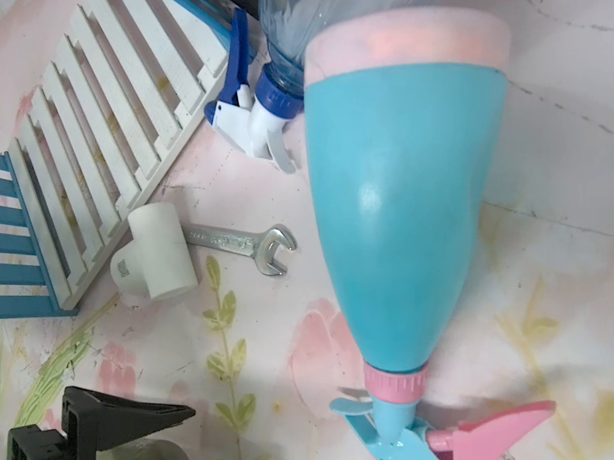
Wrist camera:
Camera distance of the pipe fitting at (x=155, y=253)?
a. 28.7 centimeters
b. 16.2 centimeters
a
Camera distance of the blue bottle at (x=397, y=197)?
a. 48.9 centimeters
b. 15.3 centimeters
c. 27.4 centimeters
b
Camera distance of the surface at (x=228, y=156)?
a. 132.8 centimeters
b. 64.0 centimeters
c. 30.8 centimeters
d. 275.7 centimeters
c
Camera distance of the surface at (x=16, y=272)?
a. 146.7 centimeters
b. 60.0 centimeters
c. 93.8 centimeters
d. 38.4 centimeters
d
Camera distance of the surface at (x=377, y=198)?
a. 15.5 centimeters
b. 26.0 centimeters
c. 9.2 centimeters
a
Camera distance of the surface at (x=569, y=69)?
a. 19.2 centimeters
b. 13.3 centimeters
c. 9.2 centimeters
a
